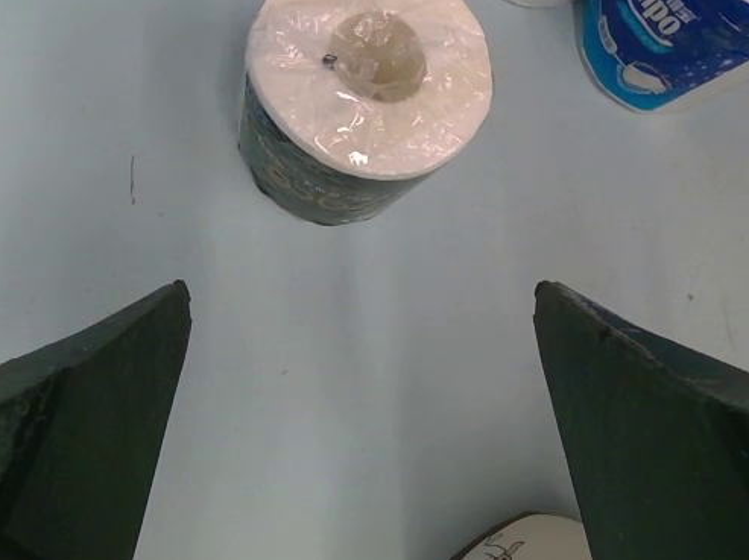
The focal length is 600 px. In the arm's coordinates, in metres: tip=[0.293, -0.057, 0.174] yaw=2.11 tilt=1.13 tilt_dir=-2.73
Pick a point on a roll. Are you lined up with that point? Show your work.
Roll: pixel (369, 88)
Where the gripper would land if lowered vertically: (286, 329)
Gap right in the picture ≈ 0.019 m
Gap up in the picture ≈ 0.086 m
Picture right, in the arm's axes = (cos(yaw), sin(yaw)) = (cos(2.11), sin(2.11)) = (-0.513, 0.858)
Picture up, in the arm's axes = (-sin(yaw), cos(yaw)) = (-0.858, -0.513)
Move = gap right × picture right + gap up × picture up = 0.019 × (-0.513, 0.858) + 0.086 × (-0.858, -0.513) = (-0.084, -0.028) m
Goal = tip + move = (0.293, -0.057) + (-0.084, -0.028) = (0.209, -0.085) m
Distance to move = √((-0.084)² + (-0.028)²) = 0.089 m
Lined up (within 0.02 m)? 0.089 ≥ 0.02, so no
